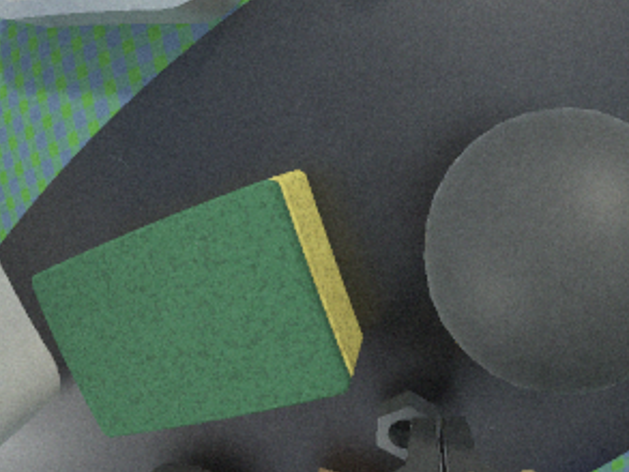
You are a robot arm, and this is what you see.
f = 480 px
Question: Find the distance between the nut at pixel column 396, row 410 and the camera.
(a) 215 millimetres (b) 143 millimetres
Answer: b

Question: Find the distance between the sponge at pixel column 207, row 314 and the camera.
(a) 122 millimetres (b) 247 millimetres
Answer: a

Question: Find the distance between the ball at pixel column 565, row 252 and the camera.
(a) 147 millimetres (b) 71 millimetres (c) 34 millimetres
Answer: b

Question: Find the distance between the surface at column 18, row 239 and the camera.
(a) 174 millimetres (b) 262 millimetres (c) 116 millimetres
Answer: a

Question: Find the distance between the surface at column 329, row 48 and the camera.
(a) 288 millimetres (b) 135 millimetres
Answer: b

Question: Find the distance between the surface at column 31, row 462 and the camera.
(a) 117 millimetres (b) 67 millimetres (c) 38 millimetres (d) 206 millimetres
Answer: d

